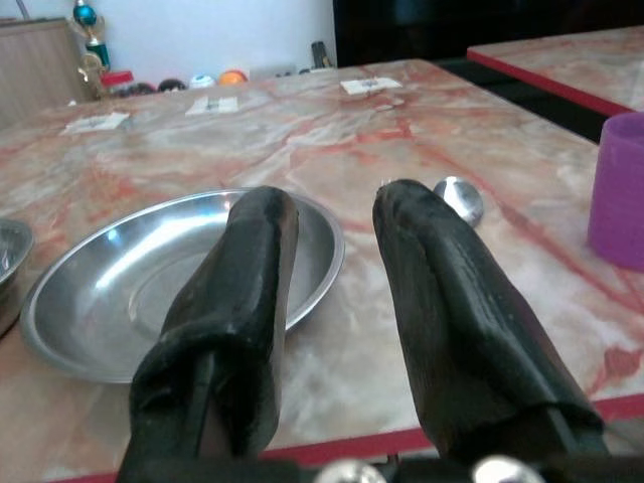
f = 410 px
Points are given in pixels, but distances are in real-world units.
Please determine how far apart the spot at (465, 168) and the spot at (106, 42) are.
1.366 m
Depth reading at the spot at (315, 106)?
0.663 m
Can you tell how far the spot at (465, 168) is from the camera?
0.405 m
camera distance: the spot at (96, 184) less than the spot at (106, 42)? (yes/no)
yes
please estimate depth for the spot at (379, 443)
0.185 m
